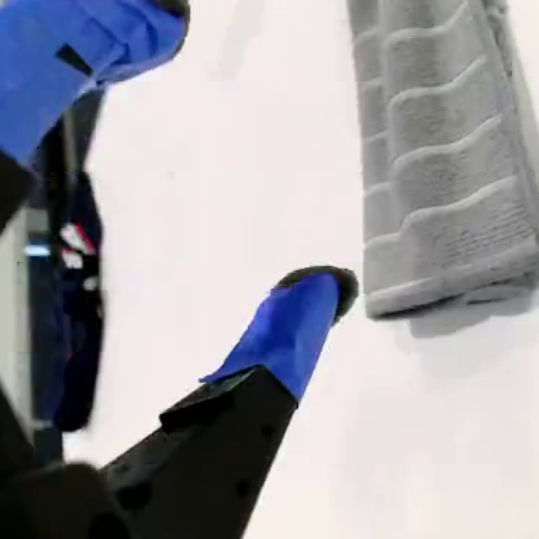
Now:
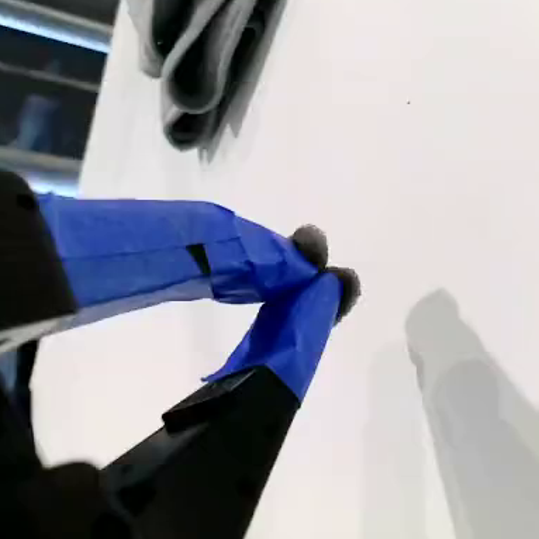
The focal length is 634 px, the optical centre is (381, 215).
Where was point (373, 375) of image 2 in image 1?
out of view
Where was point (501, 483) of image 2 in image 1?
out of view
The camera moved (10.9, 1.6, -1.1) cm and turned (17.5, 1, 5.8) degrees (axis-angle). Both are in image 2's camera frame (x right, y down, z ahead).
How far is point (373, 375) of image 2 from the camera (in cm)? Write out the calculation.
In image 1: out of view, so can't triangulate
Estimated depth ≈ 16.9 cm
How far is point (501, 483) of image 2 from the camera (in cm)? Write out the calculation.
In image 1: out of view, so can't triangulate
Estimated depth ≈ 12.8 cm
